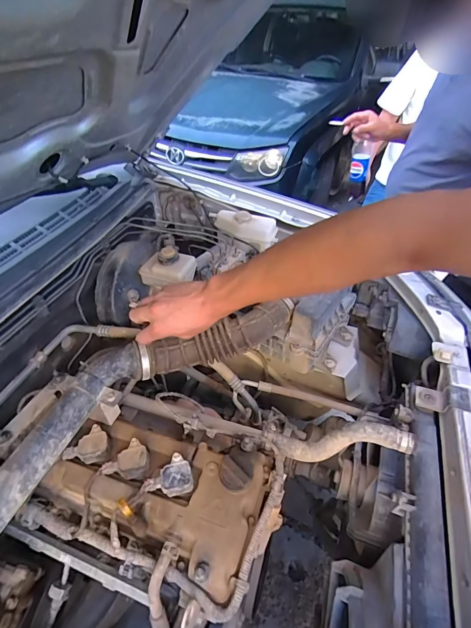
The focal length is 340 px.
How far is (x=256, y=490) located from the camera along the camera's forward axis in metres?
0.56

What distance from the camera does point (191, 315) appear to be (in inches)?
19.28

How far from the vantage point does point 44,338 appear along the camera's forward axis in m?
0.76

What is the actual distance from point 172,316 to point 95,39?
364 millimetres

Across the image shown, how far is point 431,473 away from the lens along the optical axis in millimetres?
538

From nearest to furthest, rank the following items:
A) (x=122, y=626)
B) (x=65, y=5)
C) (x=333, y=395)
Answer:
1. (x=65, y=5)
2. (x=122, y=626)
3. (x=333, y=395)

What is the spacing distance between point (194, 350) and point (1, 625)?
0.48 meters

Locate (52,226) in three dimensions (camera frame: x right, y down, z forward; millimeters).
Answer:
(-393, -190, 727)

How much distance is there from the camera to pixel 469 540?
0.45m

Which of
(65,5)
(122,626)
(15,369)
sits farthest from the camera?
(15,369)

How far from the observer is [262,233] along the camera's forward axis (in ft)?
2.96

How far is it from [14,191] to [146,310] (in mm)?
312

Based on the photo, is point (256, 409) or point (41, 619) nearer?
point (41, 619)

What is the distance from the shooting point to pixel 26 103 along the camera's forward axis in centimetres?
45.5

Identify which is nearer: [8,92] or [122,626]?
[8,92]

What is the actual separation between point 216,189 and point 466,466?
2.811 feet

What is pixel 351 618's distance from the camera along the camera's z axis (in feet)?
1.57

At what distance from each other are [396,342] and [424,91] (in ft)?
5.65

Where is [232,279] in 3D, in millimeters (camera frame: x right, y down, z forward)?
(-4, -47, 446)

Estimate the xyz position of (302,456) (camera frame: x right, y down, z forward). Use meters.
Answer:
(0.123, 0.261, 0.648)

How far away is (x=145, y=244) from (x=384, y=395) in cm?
75.0

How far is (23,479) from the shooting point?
0.50 m

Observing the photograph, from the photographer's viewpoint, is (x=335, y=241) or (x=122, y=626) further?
(x=122, y=626)
